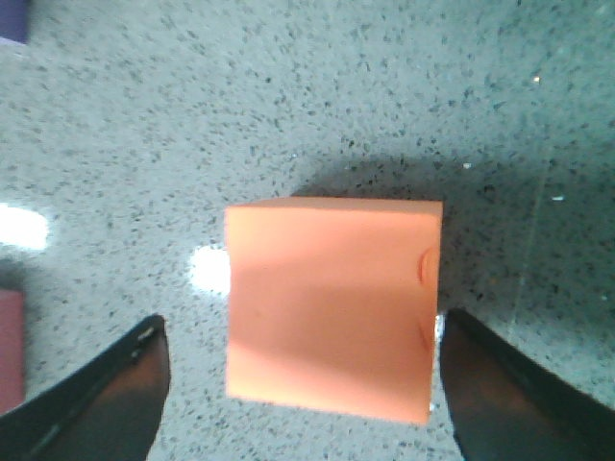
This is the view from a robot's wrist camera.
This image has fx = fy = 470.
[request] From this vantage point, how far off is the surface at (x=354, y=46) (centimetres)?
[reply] Maybe 18.3 centimetres.
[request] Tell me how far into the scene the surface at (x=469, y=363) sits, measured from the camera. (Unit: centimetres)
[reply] Its depth is about 10.0 centimetres.
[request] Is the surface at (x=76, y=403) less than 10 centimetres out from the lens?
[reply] yes
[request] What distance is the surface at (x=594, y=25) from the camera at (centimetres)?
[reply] Its depth is about 16.2 centimetres.
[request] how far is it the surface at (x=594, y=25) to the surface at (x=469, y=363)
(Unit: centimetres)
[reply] I'd say 13.1 centimetres.
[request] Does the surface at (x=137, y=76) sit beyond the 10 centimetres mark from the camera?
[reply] yes
